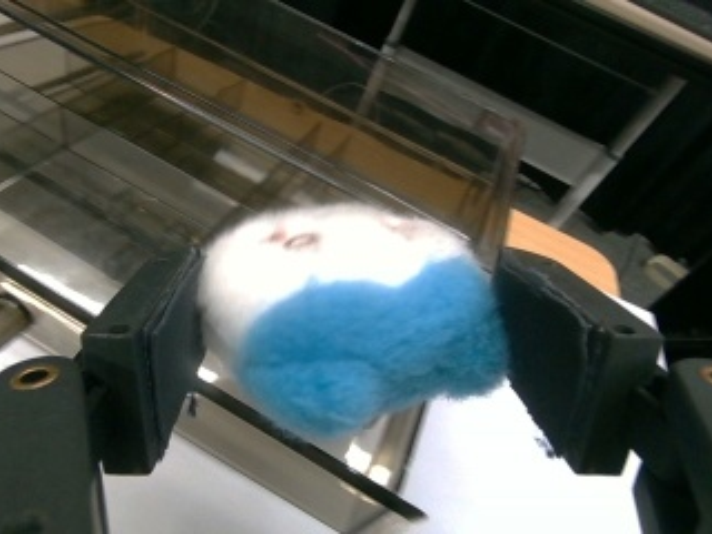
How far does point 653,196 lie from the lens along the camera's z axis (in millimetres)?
2030

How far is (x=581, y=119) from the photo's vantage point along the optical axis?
1570 mm

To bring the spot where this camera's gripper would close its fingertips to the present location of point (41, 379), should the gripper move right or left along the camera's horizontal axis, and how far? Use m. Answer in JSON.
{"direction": "left", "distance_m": 0.041}

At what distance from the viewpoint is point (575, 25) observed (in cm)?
92.2

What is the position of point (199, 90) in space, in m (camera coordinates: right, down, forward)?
(-0.092, -0.103, 0.273)

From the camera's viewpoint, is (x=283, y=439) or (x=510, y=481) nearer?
(x=283, y=439)

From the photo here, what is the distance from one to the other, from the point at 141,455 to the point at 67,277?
17.2cm

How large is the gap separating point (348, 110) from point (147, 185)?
5.00 inches

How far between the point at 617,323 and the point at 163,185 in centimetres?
14.4

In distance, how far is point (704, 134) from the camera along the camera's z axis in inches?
72.49

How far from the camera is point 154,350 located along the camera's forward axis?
0.068 m

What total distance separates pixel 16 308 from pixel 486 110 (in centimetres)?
21.3

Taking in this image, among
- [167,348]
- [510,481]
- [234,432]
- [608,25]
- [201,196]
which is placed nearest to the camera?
[167,348]

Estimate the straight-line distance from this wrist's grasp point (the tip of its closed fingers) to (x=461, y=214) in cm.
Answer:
15.9

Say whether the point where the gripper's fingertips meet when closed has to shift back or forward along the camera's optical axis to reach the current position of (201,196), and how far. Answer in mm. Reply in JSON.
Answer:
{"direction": "forward", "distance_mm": 48}

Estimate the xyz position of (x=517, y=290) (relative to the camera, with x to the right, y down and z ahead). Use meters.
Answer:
(0.029, 0.004, 0.090)

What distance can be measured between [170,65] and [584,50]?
4.881ft

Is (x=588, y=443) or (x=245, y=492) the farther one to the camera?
(x=245, y=492)

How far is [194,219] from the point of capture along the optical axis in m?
0.169

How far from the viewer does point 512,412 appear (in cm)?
25.8

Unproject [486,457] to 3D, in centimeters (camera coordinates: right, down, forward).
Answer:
(6.0, 8.9, 23.3)

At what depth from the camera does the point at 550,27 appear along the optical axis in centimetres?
143.8

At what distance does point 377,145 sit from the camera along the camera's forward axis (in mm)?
261

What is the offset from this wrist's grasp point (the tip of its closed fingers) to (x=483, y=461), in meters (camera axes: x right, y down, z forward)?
(0.061, 0.082, 0.118)

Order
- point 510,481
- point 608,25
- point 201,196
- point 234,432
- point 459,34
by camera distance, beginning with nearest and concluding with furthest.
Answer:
point 234,432 → point 201,196 → point 510,481 → point 608,25 → point 459,34

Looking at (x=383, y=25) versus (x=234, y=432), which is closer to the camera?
(x=234, y=432)
